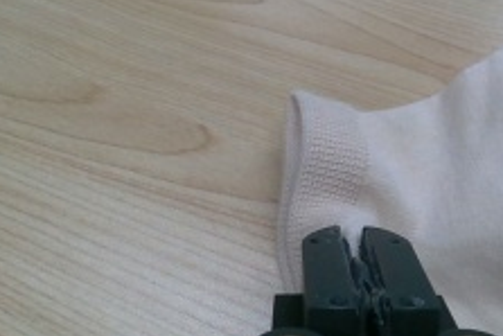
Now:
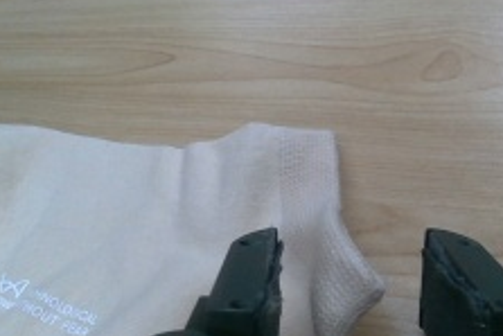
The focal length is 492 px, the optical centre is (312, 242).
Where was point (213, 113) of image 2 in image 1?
[302, 77]
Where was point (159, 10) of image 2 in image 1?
out of view
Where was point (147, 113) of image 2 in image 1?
[224, 55]
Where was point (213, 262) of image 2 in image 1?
[292, 248]
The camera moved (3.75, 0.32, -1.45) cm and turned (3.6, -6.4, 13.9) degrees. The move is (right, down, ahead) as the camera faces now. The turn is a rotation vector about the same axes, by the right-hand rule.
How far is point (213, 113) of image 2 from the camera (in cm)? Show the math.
In image 1: (302, 77)
Lens distortion: small
Without the rotation = (302, 77) rotated by (-3.6, 6.4, -13.9) degrees = (321, 111)
Parallax in x = 321 − 213 = 108 px
Pixels from centre = 321 − 312 = 9 px
Depth = (focal length × move right − pixels from centre × move ahead) / parallax = (492 × 3.75 − 9 × (-1.45)) / 108 = (1845 − (-13.05)) / 108 = 1858.05 / 108 = 17.2 cm
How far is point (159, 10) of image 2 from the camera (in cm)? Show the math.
In image 1: out of view, so can't triangulate
Depth by eye ≈ 21.6 cm
